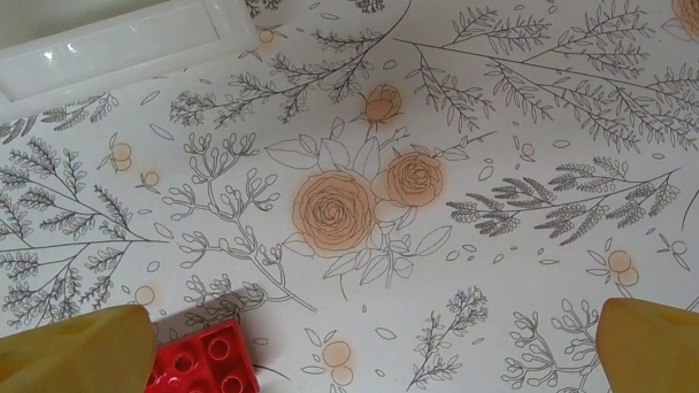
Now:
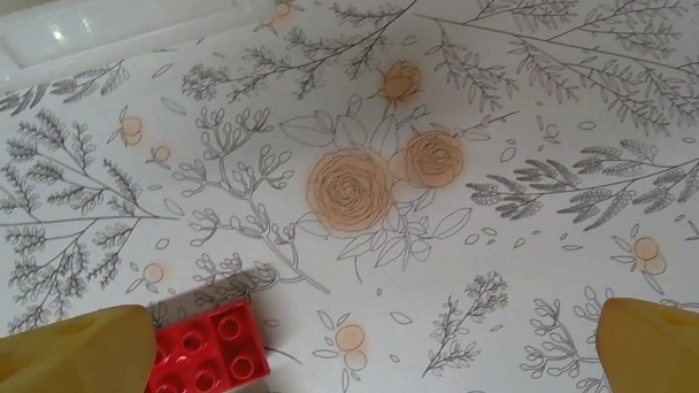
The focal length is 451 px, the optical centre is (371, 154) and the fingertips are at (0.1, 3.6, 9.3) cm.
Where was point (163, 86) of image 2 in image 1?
[152, 113]
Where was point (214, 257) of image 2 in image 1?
[204, 279]
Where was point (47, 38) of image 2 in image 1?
[38, 72]
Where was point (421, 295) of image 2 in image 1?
[404, 311]
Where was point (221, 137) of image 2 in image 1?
[208, 161]
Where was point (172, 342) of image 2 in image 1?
[164, 363]
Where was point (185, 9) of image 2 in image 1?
[171, 41]
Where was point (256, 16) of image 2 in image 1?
[240, 46]
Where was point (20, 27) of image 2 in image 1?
[11, 61]
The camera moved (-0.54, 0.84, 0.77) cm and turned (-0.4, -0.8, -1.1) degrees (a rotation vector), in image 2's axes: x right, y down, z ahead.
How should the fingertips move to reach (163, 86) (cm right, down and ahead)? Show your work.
Match in image 1: (152, 113)
Lens distortion: small
With the camera's turn undone = (152, 113) rotated by (0.4, 0.8, 1.1) degrees = (160, 106)
Parallax in y = 106 − 86 = 20 px
Pixels from centre = 106 − 154 = -48 px
Depth = (focal length × move down − pixels from centre × move ahead) / parallax = (451 × 0.84 − (-48) × 0.77) / 20 = (378.84 − (-36.96)) / 20 = 415.8 / 20 = 20.8 cm
Right of the camera = (x − centre x) × depth / focal length = (163 − 371) × 20.8 / 451 = -9.6 cm
Down from the camera = (y − centre y) × depth / focal length = (86 − 154) × 20.8 / 451 = -3.1 cm
Offset = (right, down, depth) − fingertips = (-9.6, -3.1, 20.8) − (0.1, 3.6, 9.3) = (-9.7, -6.7, 11.5) cm
Between the fingers? no
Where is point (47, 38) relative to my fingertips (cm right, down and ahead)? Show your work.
Match in image 1: (38, 72)
Lens distortion: small
With the camera's turn undone = (38, 72) rotated by (0.4, 0.8, 1.1) degrees = (49, 63)
Parallax in y = 63 − 38 = 25 px
Pixels from centre = 63 − 154 = -91 px
Depth = (focal length × move down − pixels from centre × move ahead) / parallax = (451 × 0.84 − (-91) × 0.77) / 25 = (378.84 − (-70.07)) / 25 = 448.91 / 25 = 18.0 cm
Right of the camera ≈ -13.1 cm
Down from the camera ≈ -4.7 cm
Offset = (right, down, depth) − fingertips = (-13.1, -4.7, 18.0) − (0.1, 3.6, 9.3) = (-13.2, -8.3, 8.7) cm
Between the fingers? no
